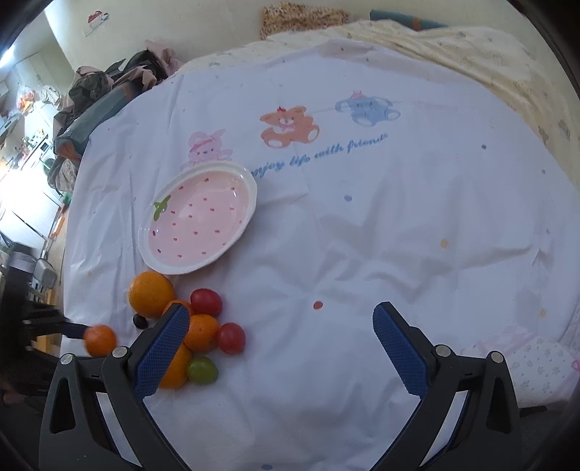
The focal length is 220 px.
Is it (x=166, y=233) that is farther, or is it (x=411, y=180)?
(x=166, y=233)

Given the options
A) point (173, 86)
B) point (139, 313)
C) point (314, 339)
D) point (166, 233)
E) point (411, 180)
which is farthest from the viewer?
point (173, 86)

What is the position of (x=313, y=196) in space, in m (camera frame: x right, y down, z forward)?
(0.041, -0.057, 0.281)

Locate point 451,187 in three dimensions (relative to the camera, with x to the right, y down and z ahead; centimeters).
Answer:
(23.0, -7.3, 23.1)

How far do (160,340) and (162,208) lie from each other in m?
0.313

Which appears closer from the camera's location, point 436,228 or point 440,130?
point 436,228

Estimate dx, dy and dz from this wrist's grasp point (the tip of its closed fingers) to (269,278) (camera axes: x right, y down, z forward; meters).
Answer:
(-0.014, 0.005, 0.113)

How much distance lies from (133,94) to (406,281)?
109.7cm

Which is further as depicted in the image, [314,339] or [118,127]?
[118,127]

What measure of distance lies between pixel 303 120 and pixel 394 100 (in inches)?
8.20

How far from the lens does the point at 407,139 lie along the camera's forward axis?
11.53 inches

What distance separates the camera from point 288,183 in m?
0.304

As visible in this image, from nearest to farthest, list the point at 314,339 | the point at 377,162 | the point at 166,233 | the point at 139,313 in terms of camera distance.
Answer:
the point at 314,339 < the point at 139,313 < the point at 377,162 < the point at 166,233

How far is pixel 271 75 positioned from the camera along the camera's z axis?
0.528 m

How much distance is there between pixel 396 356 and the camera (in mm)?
77

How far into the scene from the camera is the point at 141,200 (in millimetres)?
360

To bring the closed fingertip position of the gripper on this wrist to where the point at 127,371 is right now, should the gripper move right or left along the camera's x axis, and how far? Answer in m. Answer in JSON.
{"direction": "left", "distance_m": 0.056}

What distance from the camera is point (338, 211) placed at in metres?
0.261

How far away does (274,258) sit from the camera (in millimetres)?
251

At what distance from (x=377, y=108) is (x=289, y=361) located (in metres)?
0.443

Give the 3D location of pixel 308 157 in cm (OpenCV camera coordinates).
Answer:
(4.2, -12.6, 32.2)

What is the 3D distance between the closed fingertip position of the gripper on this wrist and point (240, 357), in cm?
11.6

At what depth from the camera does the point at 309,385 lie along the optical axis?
0.554ft

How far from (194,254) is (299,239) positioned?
143 millimetres

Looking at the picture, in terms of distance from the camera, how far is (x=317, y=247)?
0.812ft

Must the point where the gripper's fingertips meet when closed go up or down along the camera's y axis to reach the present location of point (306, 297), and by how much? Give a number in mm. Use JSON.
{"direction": "down", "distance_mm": 22}

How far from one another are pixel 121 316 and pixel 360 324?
0.304 meters
